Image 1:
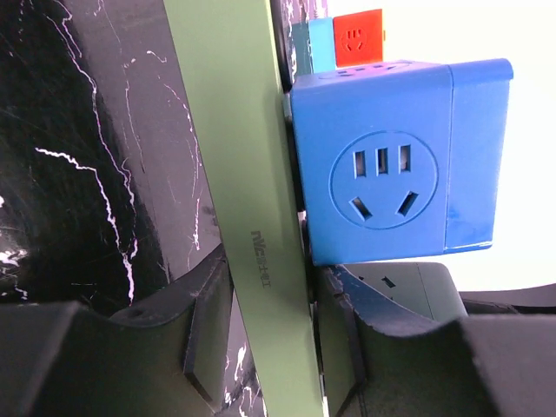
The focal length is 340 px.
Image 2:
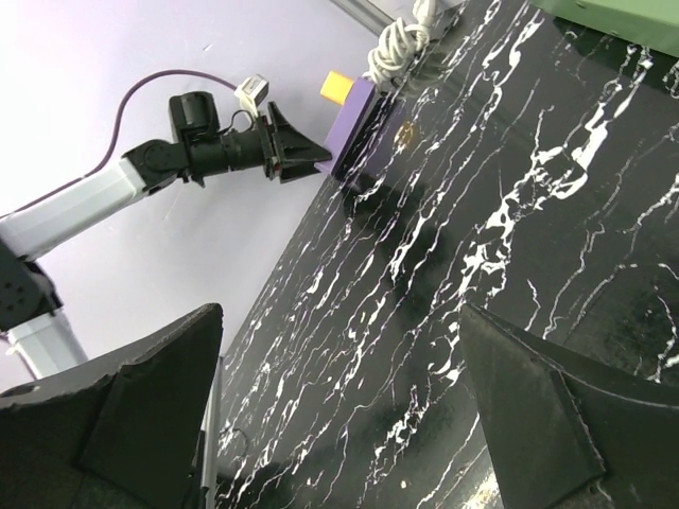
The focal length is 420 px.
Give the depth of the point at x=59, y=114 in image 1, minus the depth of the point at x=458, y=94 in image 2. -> -32.5 centimetres
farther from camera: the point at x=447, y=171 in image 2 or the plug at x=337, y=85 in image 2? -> the plug at x=337, y=85 in image 2
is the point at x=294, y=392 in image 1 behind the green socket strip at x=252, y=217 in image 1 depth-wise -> yep
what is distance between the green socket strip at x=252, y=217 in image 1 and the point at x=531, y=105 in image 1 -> 63.3 centimetres
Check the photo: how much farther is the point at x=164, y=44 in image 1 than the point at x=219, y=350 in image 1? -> 4.7 centimetres
